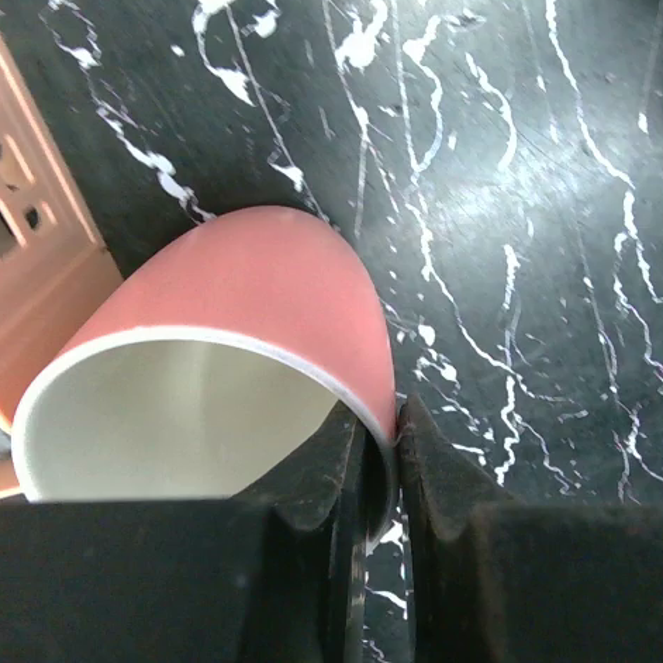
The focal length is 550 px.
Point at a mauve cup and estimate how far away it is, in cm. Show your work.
Pixel: (203, 314)
Edges: (68, 343), (393, 381)
Size in the image = sqrt((393 - 68)**2 + (381 - 343)**2) = 327 px
Actual size ~ 6.8 cm
Depth = focal length * actual size / size in the image = 550 * 6.8 / 327 = 11.4 cm
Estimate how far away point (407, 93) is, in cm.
18.5
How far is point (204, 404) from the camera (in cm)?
17.1
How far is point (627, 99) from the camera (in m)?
0.19
